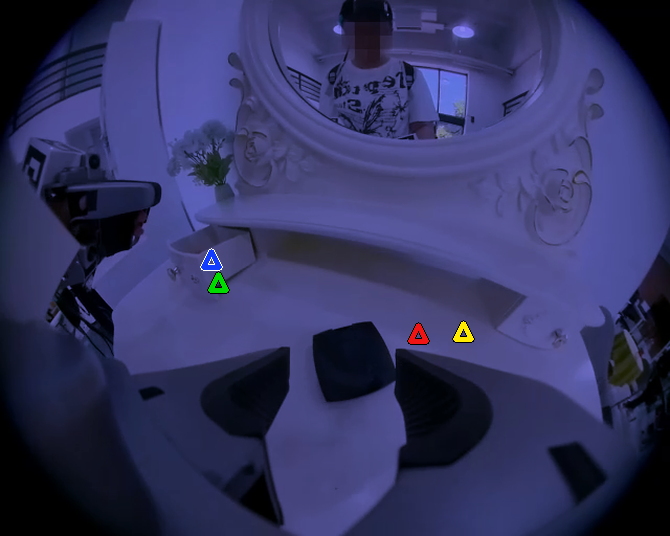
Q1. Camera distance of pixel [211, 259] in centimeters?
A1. 19.1 cm.

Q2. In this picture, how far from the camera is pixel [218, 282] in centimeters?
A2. 20.9 cm.

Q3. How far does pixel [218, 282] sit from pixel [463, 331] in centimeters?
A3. 35.0 cm.

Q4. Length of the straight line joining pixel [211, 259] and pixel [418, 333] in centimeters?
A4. 29.0 cm.

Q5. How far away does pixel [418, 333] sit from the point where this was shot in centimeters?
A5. 16.8 cm.

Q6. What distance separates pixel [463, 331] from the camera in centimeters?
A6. 16.3 cm.

